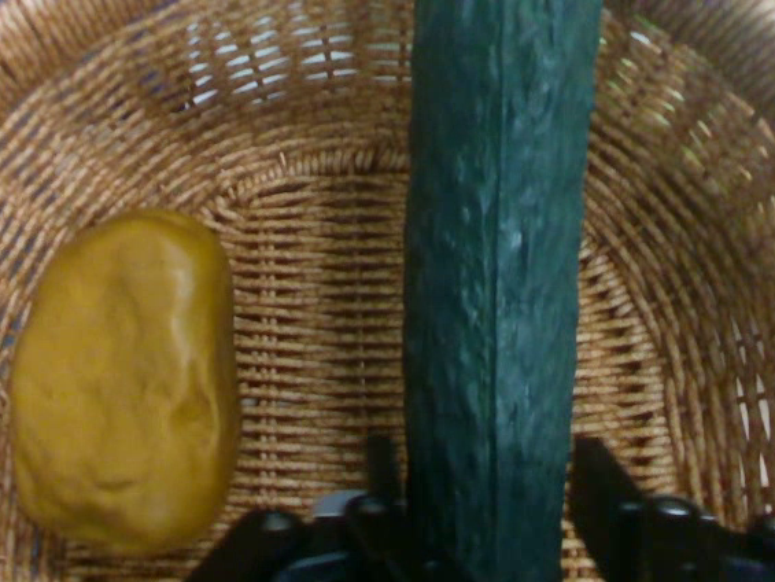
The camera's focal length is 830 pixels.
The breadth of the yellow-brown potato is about 5.6 cm.
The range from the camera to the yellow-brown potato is 20.5 cm.
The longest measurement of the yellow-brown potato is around 8.7 cm.
